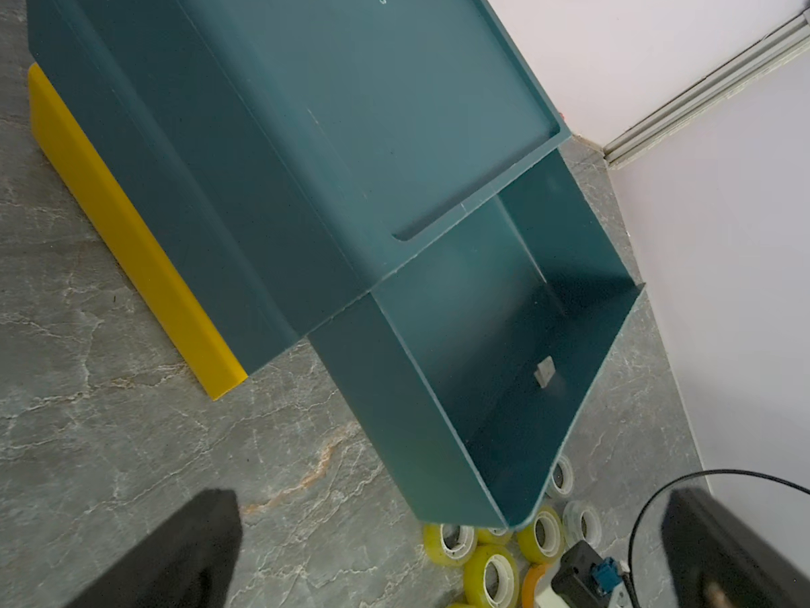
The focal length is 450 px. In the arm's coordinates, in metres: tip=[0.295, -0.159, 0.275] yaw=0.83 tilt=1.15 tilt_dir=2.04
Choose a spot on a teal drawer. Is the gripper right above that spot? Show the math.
Teal drawer: at (496, 360)
Going straight down, the gripper lands at: (173, 541)
Error right in the image ≈ 0.123 m
Error up in the image ≈ 0.088 m
Image right, in the arm's axes = (cos(yaw), sin(yaw)) = (cos(0.83), sin(0.83)) = (0.675, 0.738)
Image up, in the arm's axes = (-sin(yaw), cos(yaw)) = (-0.738, 0.675)
Move = error right × image right + error up × image up = 0.123 × (0.675, 0.738) + 0.088 × (-0.738, 0.675) = (0.018, 0.150) m
Goal = tip + move = (0.295, -0.159) + (0.018, 0.150) = (0.313, -0.009) m
Distance to move = √(0.018² + 0.150²) = 0.151 m
Lined up (within 0.02 m)? 0.151 ≥ 0.02, so no
